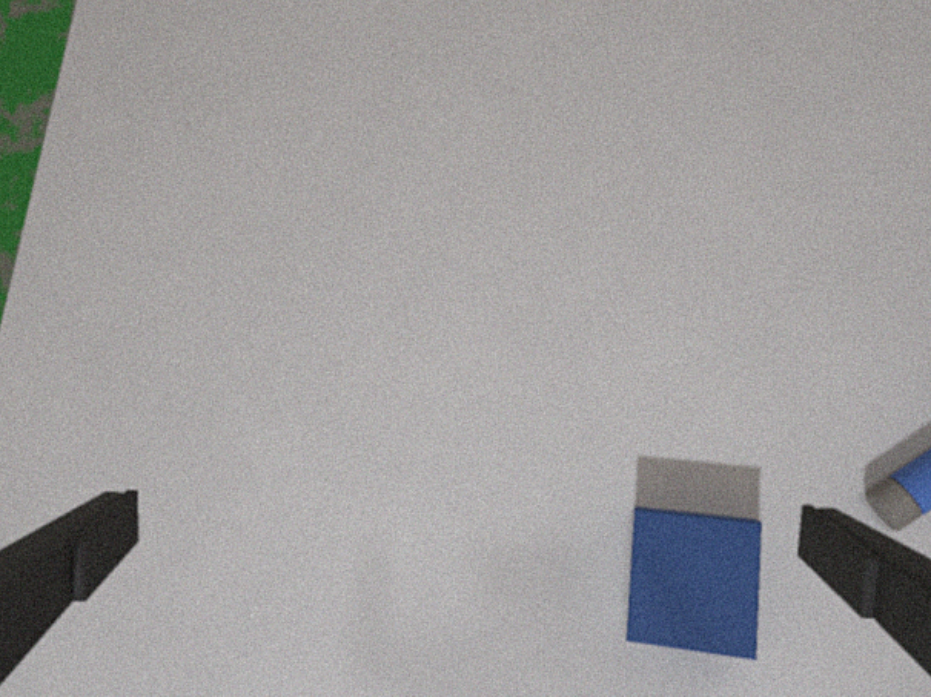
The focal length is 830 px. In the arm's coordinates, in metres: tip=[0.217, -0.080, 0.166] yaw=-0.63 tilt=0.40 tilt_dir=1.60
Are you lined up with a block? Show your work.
Block: at (695, 582)
Spot straight below the gripper: (586, 488)
Gap right in the image ≈ 0.045 m
Gap up in the image ≈ -0.036 m
Image right, in the arm's axes = (cos(yaw), sin(yaw)) = (cos(-0.63), sin(-0.63)) = (0.808, -0.589)
Image up, in the arm's axes = (-sin(yaw), cos(yaw)) = (0.589, 0.808)
Move = gap right × image right + gap up × image up = 0.045 × (0.808, -0.589) + (-0.036) × (0.589, 0.808) = (0.015, -0.056) m
Target = tip + move = (0.217, -0.080) + (0.015, -0.056) = (0.232, -0.136) m
Length of the move = √(0.015² + (-0.056)²) = 0.058 m
Lined up (within 0.02 m)? 0.058 ≥ 0.02, so no
